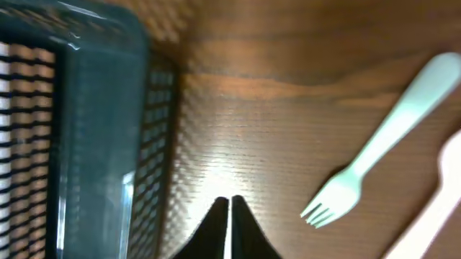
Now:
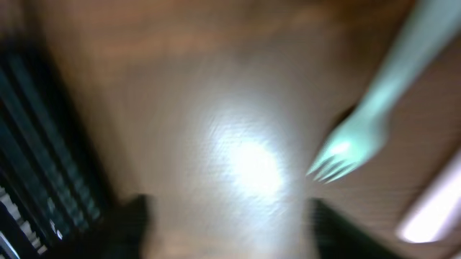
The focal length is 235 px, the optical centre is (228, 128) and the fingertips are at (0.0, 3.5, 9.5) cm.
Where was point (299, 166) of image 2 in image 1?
[295, 209]
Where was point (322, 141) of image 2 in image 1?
[317, 189]
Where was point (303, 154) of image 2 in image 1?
[300, 198]
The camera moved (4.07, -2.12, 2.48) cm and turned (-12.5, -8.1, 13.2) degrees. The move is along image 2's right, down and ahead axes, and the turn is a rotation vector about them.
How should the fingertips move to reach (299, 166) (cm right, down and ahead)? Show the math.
Match in image 1: (295, 209)
Lens distortion: small
Corrected for the turn = (295, 209) rotated by (12.5, 8.1, -13.2) degrees = (340, 137)
Disparity in x = 340 - 299 = 41 px
Pixels from centre = 340 - 228 = 112 px
Depth = (focal length * move right - pixels from centre * move ahead) / disparity = (235 * 4.07 - 112 * 2.48) / 41 = (956.45 - 277.76) / 41 = 678.69 / 41 = 16.6 cm
Right of the camera = (x - centre x) * depth / focal length = (299 - 228) * 16.6 / 235 = 5.0 cm
Down from the camera = (y - centre y) * depth / focal length = (166 - 128) * 16.6 / 235 = 2.7 cm
From the fingertips = (right, down, depth) - fingertips = (5.0, 2.7, 16.6) - (0.0, 3.5, 9.5) = (5.0, -0.8, 7.1) cm
Between the fingers? no
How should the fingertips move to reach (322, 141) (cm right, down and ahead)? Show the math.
Match in image 1: (317, 189)
Lens distortion: small
Corrected for the turn = (317, 189) rotated by (12.5, 8.1, -13.2) degrees = (361, 113)
Disparity in x = 361 - 322 = 39 px
Pixels from centre = 361 - 228 = 133 px
Depth = (focal length * move right - pixels from centre * move ahead) / disparity = (235 * 4.07 - 133 * 2.48) / 39 = (956.45 - 329.84) / 39 = 626.61 / 39 = 16.1 cm
Right of the camera = (x - centre x) * depth / focal length = (322 - 228) * 16.1 / 235 = 6.4 cm
Down from the camera = (y - centre y) * depth / focal length = (141 - 128) * 16.1 / 235 = 0.9 cm
From the fingertips = (right, down, depth) - fingertips = (6.4, 0.9, 16.1) - (0.0, 3.5, 9.5) = (6.4, -2.6, 6.6) cm
Between the fingers? no
